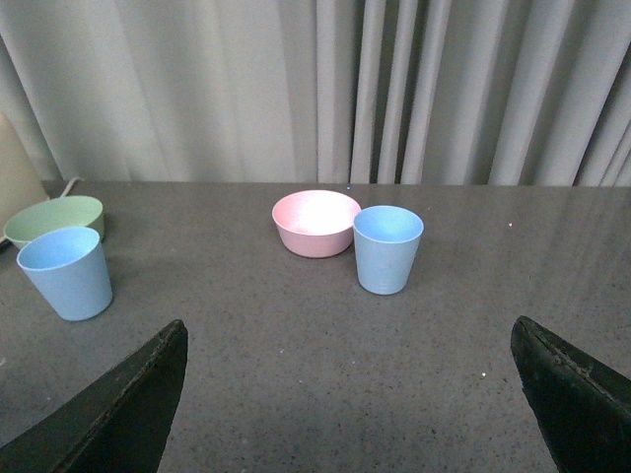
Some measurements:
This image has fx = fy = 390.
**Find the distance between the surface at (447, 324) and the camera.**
16.4 inches

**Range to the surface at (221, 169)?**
28.7 inches

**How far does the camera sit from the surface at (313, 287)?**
18.5 inches

